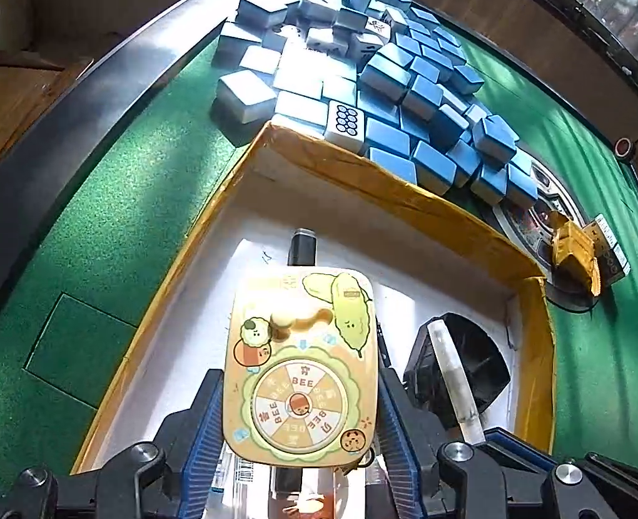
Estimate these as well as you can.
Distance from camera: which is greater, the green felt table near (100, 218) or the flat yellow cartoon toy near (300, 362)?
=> It's the green felt table.
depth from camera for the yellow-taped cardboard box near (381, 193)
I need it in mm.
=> 238 mm from the camera.
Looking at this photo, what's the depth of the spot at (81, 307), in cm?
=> Maybe 17.6 cm.
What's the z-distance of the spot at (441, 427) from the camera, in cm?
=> Maybe 8.8 cm.
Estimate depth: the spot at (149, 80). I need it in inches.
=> Roughly 10.2 in from the viewpoint.
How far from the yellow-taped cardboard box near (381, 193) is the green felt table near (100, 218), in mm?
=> Around 173 mm, point to point.
